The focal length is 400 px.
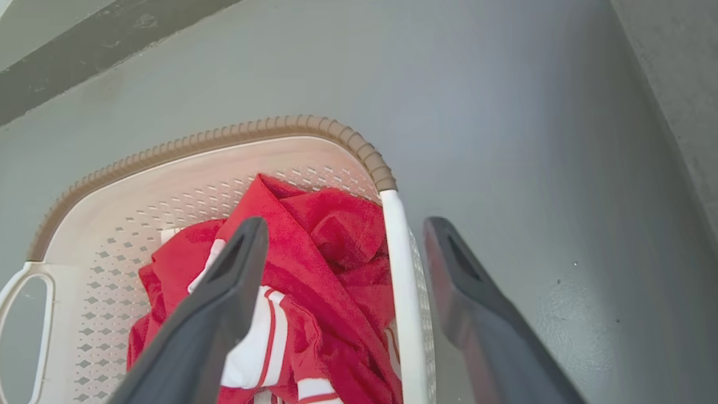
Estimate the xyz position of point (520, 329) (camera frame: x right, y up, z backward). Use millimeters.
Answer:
(29, -23, -74)

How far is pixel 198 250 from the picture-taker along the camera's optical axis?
0.937 feet

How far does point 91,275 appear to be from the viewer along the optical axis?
0.282 meters

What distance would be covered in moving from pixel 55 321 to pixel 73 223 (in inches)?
2.75

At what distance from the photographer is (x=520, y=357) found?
0.069 m

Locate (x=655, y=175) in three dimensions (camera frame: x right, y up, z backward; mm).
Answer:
(188, 17, -258)

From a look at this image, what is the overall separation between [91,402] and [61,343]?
0.167ft

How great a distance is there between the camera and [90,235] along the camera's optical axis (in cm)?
27.6

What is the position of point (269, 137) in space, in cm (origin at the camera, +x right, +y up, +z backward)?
(-5.4, 3.9, -23.2)

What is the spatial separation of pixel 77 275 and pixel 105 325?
0.047 metres

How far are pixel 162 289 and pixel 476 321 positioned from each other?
285 millimetres

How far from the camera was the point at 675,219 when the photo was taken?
9.74 inches

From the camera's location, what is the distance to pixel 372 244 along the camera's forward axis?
263mm

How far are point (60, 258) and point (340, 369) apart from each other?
0.701ft

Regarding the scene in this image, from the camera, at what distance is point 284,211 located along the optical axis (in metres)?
0.238

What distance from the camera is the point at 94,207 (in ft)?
0.878

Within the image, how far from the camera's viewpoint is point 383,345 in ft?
0.826

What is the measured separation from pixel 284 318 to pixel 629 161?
0.804 feet
